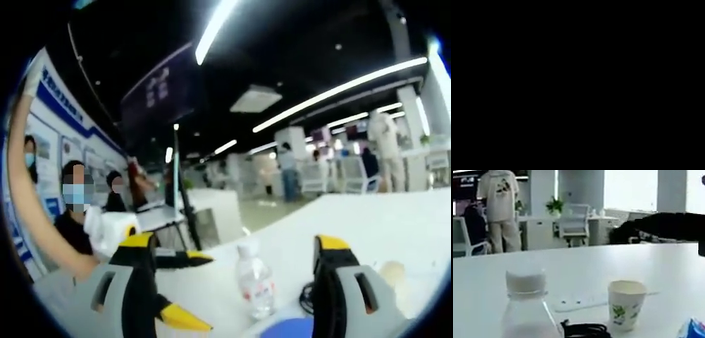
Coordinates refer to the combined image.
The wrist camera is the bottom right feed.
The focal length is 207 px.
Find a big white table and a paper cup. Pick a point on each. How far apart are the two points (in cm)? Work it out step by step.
Big white table: at (461, 324), depth ≈ 37.3 cm
Paper cup: at (627, 303), depth ≈ 34.9 cm
Offset in the image plane ≈ 32.7 cm
Depth offset = 37.3 − 34.9 = 2.4 cm
Total distance = √(offset in the image plane² + depth offset²) = √(32.7² + 2.4²) = 32.8 cm
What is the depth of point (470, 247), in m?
2.05
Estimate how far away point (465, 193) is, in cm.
276.9
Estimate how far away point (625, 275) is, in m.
0.67
